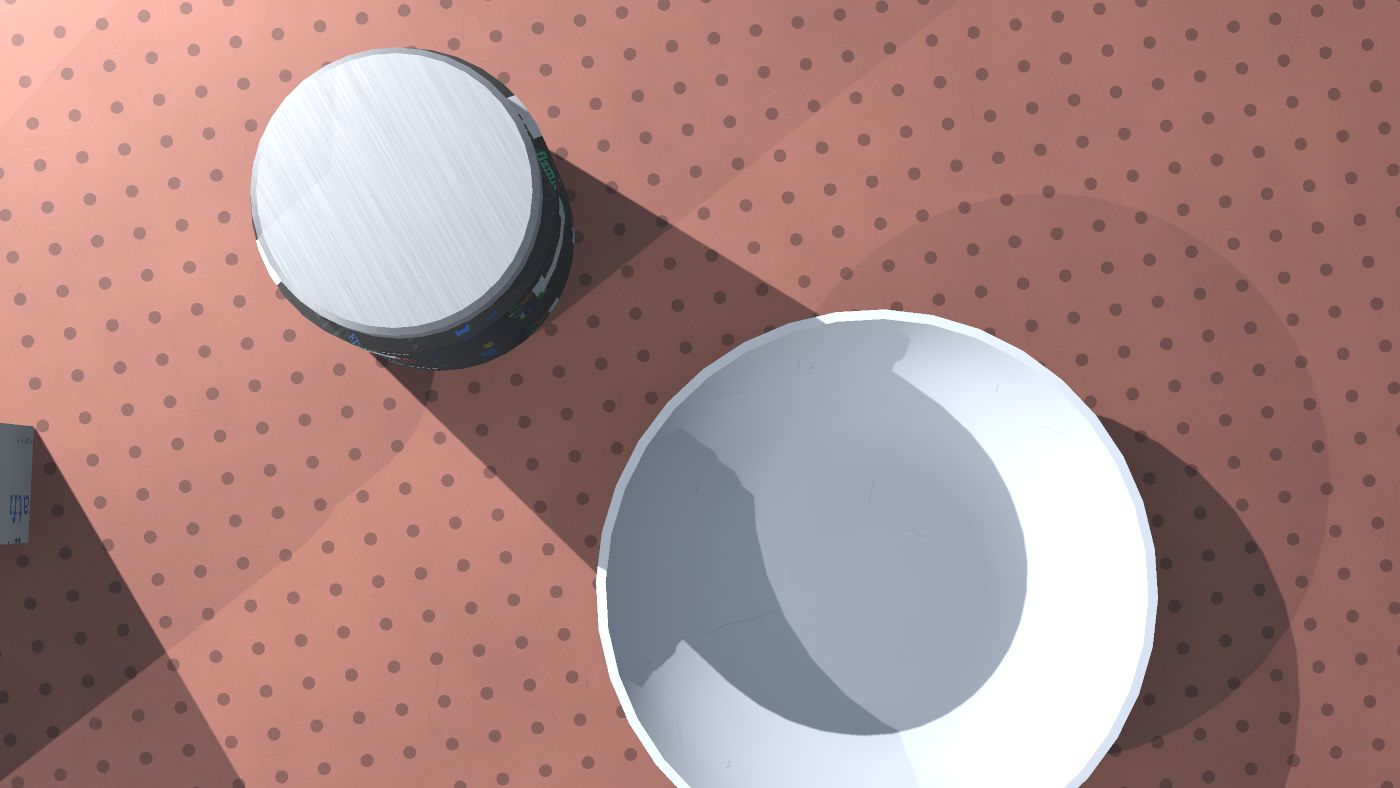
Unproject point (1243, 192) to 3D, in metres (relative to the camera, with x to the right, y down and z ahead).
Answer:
(0.178, -0.066, 0.750)

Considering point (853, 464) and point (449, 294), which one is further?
point (853, 464)

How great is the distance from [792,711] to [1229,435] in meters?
0.168

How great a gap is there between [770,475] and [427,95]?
184mm

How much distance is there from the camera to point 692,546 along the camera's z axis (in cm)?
73.5

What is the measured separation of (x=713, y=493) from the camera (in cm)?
73.6

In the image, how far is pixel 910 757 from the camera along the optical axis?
0.733 m

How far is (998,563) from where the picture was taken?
0.740 m

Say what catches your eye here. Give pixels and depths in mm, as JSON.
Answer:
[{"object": "bowl", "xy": [876, 567], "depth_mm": 740}]

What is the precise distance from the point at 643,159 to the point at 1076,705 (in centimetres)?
22.4

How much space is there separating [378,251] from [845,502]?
19.1 centimetres

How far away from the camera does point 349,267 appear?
0.627 metres

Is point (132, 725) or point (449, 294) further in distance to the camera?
point (132, 725)

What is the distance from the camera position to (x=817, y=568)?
2.428 feet

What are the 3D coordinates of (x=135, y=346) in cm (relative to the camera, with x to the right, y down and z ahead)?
(-18.4, -1.5, 74.7)

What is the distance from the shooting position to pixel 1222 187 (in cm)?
75.0

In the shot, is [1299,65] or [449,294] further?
[1299,65]

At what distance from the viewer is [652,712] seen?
715 mm
